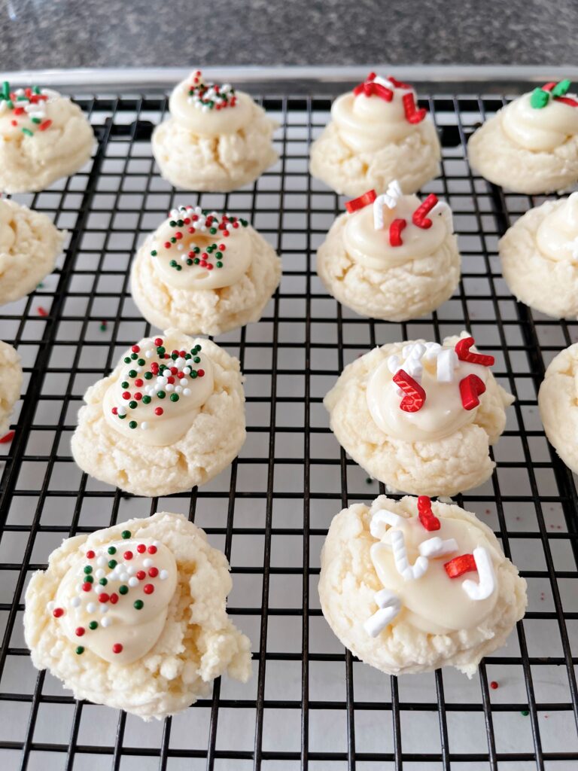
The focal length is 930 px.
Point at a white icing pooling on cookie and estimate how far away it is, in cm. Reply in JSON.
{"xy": [435, 583], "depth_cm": 21.9}
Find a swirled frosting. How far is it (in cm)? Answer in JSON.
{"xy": [117, 598], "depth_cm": 21.7}
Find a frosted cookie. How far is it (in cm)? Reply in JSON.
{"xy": [136, 617], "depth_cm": 21.6}
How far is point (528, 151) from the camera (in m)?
0.315
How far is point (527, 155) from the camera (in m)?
0.314
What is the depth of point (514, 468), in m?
0.285
